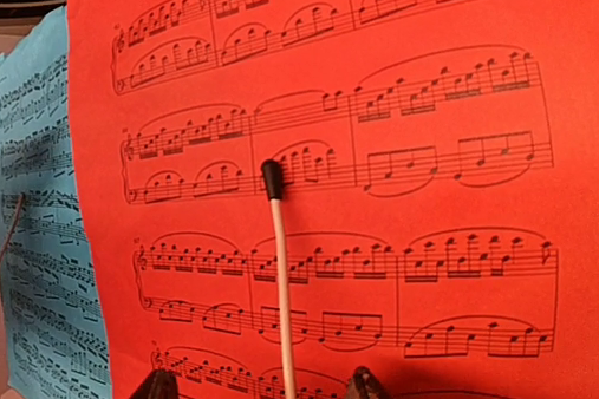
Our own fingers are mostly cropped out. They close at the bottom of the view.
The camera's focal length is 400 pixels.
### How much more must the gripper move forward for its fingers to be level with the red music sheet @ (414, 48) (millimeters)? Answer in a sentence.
The forward distance from the fingertips along the approach axis to the red music sheet @ (414, 48) is 44 millimeters.

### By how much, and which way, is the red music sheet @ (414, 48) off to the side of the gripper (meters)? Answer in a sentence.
Laterally, the red music sheet @ (414, 48) lies away from the gripper tips by 0.043 meters to the right.

